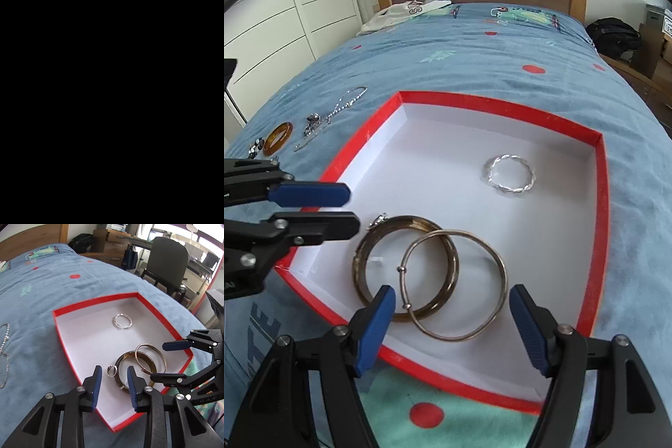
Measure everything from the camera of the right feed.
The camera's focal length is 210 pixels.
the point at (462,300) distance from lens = 12.8 centimetres
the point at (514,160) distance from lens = 17.4 centimetres
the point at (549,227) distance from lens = 14.2 centimetres
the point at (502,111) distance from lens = 16.9 centimetres
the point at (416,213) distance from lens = 16.1 centimetres
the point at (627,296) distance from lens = 10.3 centimetres
